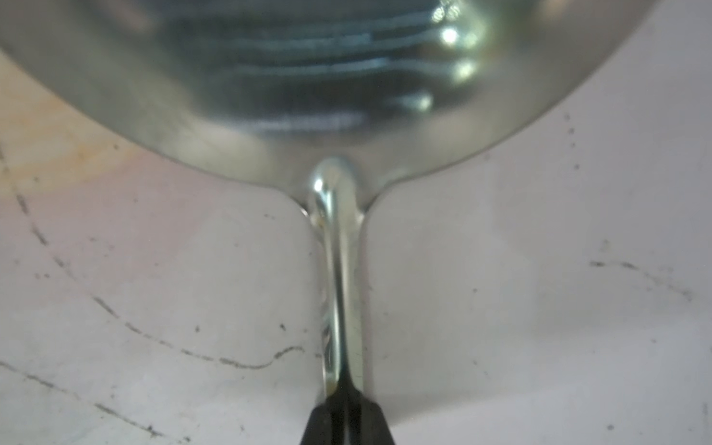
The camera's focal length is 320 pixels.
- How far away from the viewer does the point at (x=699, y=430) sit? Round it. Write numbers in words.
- ten centimetres
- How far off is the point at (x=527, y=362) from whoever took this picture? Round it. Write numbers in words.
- nine centimetres
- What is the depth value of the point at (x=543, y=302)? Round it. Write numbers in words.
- nine centimetres
